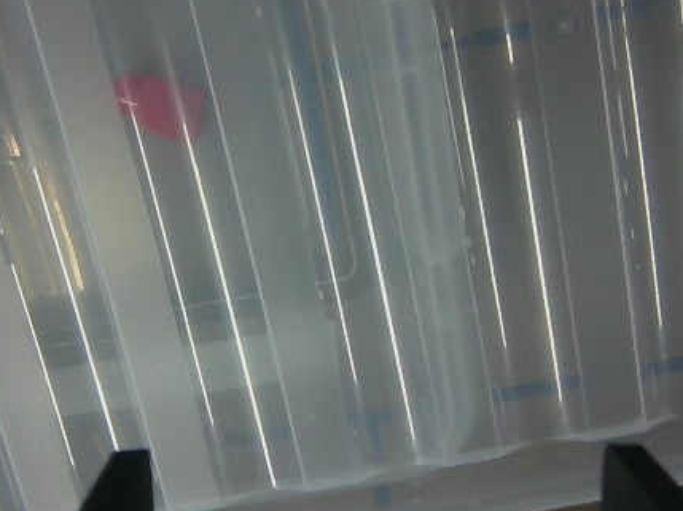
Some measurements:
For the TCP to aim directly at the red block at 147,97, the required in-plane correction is 8.0cm left and 8.5cm up.
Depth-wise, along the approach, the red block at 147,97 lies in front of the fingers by 13.7cm.
